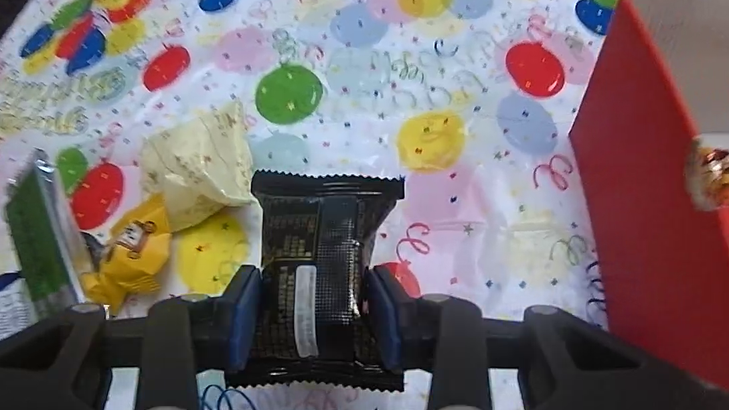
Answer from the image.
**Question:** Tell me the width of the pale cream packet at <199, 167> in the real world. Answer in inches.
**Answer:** 2.4 in

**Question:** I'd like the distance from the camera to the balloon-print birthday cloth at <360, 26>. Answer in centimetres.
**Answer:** 35.6 cm

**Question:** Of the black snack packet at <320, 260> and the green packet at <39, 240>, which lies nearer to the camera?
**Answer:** the black snack packet

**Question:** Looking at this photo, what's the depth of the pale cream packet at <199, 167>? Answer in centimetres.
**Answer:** 24.7 cm

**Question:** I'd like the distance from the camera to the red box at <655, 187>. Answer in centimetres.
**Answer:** 17.1 cm

